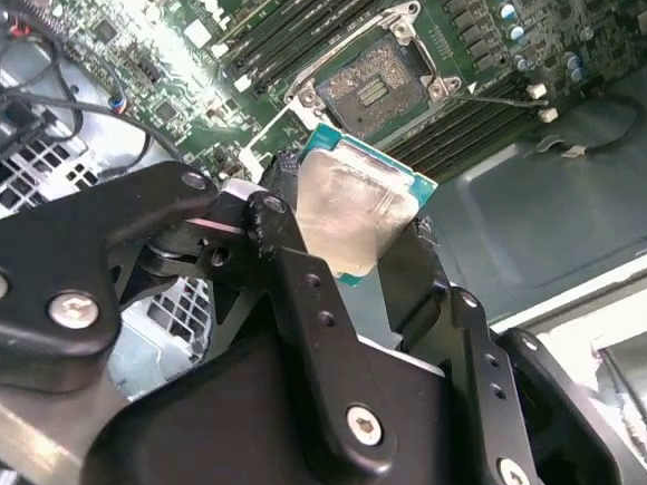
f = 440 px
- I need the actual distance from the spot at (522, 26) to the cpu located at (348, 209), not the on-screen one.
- I'd say 8.3 inches.
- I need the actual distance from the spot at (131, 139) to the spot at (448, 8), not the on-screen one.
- I'd say 9.3 inches.
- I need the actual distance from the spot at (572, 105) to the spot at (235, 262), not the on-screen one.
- I'd say 11.4 inches.
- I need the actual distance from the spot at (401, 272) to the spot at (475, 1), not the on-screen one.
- I'd say 8.1 inches.
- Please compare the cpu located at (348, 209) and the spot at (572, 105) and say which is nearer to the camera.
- I'd say the cpu located at (348, 209).
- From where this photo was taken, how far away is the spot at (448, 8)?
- Somewhere near 10.3 inches.
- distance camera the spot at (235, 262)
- Roughly 4.3 inches from the viewpoint.
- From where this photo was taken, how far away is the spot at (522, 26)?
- 10.7 inches from the camera.
